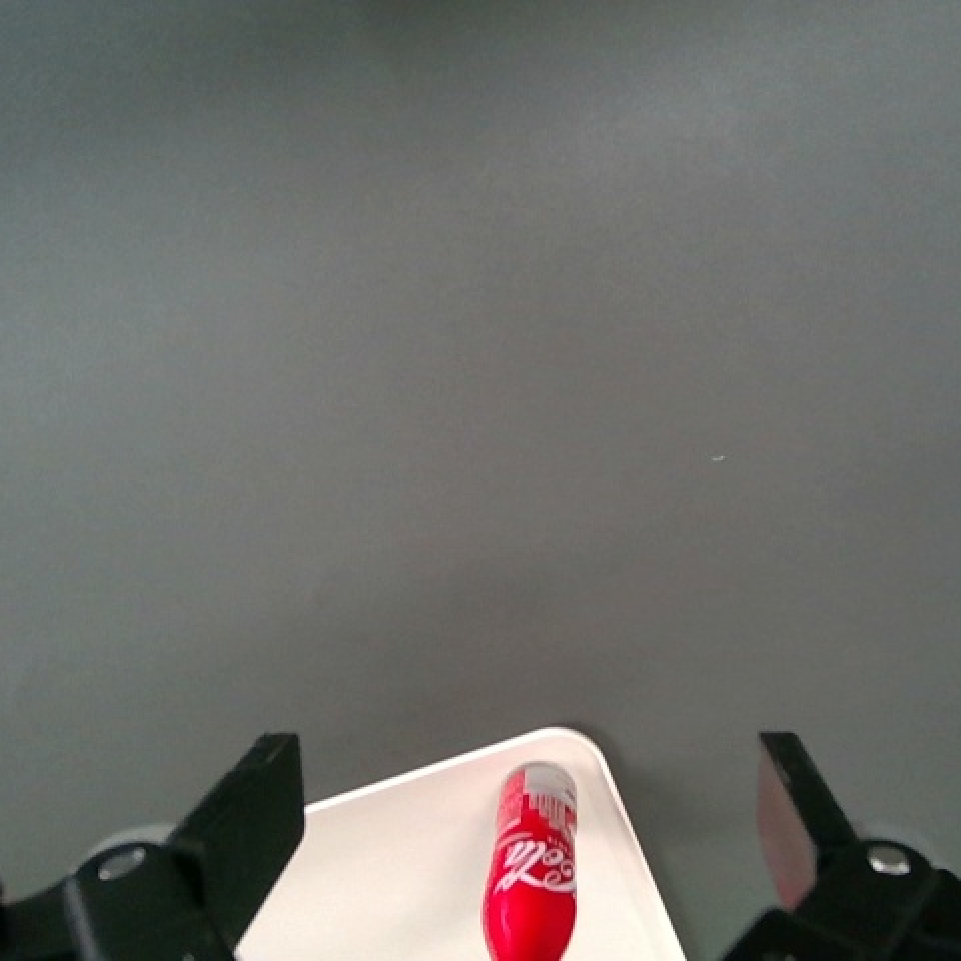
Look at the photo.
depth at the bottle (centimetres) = 40.4
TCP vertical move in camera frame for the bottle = down
